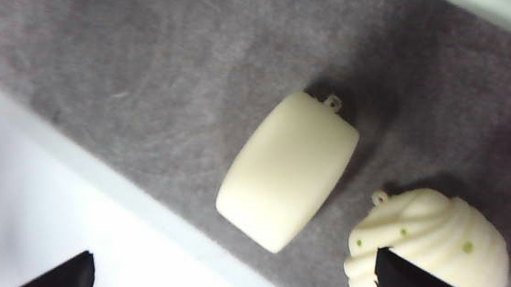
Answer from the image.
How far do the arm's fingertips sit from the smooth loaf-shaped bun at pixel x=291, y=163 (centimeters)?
4.4

